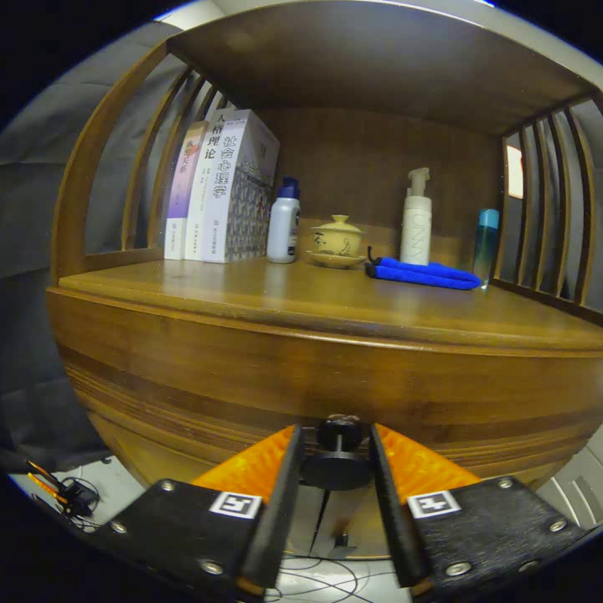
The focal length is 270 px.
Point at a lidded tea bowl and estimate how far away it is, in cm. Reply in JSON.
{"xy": [336, 240], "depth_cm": 35.2}
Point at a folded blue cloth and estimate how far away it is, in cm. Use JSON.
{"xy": [425, 273], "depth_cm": 31.8}
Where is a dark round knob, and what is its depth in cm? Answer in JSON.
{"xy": [336, 459], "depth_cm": 10.8}
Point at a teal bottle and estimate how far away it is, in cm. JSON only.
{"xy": [486, 239], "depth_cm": 36.5}
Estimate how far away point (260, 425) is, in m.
0.150
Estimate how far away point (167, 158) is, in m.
0.252
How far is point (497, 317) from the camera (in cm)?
18.0
